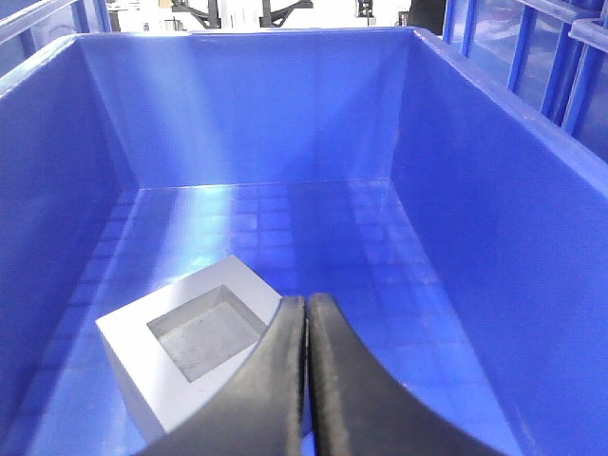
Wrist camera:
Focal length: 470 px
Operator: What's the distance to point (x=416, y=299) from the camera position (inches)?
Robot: Point (x=416, y=299) has a depth from the camera of 15.2 in.
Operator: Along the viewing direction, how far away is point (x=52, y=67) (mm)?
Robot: Looking through the camera, point (x=52, y=67) is about 391 mm away.
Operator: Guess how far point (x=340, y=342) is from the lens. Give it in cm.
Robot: The depth of point (x=340, y=342) is 9.2 cm.
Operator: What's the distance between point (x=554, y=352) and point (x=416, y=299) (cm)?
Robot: A string stretched from point (x=554, y=352) to point (x=416, y=299) would measure 14.4 cm.
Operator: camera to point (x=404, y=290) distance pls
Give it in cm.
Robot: In this image, the depth of point (x=404, y=290) is roughly 39.4 cm.
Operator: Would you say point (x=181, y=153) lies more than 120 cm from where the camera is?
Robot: nope
